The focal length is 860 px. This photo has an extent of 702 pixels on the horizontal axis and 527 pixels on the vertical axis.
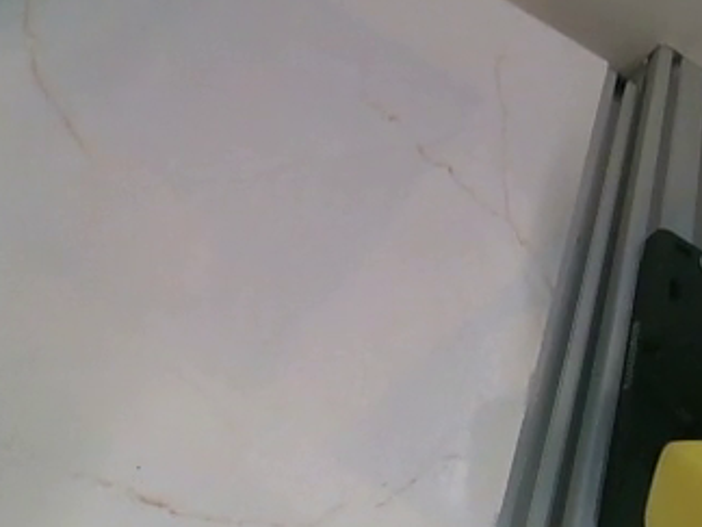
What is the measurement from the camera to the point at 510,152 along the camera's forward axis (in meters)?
0.488

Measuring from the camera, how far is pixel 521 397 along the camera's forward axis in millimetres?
390

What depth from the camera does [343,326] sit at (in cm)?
36.9

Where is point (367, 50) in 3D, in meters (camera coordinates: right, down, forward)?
(0.009, -0.122, 0.485)

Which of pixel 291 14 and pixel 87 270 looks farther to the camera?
pixel 291 14

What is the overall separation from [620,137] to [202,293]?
0.328 m

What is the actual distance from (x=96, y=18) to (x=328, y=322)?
0.628 feet

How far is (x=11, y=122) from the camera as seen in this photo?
13.78 inches

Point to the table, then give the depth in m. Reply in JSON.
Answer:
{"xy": [211, 194], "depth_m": 0.377}

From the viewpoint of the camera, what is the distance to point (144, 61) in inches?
15.93

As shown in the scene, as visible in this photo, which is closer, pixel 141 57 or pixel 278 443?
pixel 278 443

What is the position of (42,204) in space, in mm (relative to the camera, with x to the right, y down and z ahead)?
(-126, -23, 335)

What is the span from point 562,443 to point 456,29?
10.68 inches

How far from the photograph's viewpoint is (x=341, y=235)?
0.398 metres

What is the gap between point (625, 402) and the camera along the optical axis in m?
0.412

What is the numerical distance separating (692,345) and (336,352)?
15.9 centimetres

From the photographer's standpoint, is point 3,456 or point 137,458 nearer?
point 3,456

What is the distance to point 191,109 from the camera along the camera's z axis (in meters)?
0.401
